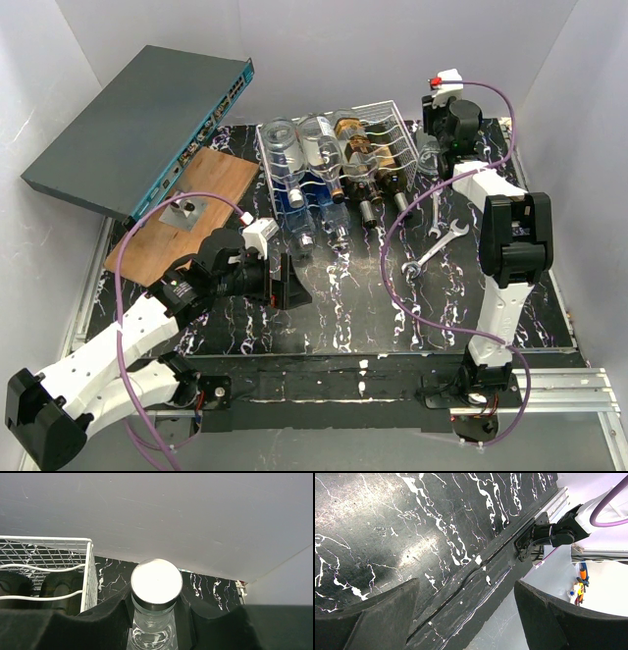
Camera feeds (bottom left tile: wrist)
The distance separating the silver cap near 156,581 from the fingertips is 3.9 cm.
